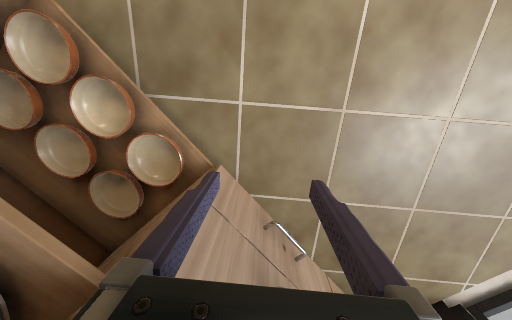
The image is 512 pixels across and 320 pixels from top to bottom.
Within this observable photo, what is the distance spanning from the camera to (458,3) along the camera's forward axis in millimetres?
492

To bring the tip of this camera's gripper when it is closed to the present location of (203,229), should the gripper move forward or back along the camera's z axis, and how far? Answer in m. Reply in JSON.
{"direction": "forward", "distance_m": 0.151}

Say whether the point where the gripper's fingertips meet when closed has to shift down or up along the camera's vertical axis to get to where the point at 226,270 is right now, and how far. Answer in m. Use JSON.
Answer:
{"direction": "down", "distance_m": 0.157}

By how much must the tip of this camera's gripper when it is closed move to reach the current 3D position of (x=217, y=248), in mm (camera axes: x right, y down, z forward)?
(-74, 129, 149)

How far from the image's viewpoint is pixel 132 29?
1.787 ft

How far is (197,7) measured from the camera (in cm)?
52.0

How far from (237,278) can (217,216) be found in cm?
11.6

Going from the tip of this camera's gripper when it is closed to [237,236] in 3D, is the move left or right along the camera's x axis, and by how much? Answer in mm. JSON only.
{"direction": "left", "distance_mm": 46}

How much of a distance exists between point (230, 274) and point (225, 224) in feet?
0.315

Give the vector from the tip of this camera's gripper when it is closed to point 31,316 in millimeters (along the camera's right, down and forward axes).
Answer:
(-271, 162, 50)

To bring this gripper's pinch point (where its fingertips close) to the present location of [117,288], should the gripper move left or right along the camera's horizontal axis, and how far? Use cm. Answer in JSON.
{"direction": "left", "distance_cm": 5.3}

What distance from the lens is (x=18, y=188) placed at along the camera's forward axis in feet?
1.889

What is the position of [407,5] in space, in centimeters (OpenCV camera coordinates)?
(40.8, -41.6, 49.8)

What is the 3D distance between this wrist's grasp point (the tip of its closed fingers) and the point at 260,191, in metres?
0.531

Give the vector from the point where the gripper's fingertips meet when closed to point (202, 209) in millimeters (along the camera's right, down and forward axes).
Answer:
(-42, 10, -49)

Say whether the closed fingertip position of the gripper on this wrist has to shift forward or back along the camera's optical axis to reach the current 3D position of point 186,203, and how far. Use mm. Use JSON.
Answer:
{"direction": "back", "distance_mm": 55}

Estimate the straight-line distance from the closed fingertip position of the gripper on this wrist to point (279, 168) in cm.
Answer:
49.7

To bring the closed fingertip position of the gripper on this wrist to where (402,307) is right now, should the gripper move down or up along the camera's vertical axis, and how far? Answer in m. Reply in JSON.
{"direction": "down", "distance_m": 0.020}

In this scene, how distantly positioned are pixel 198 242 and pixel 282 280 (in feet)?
0.778

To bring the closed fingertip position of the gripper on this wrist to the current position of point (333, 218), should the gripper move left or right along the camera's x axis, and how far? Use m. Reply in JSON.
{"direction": "right", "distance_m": 0.039}
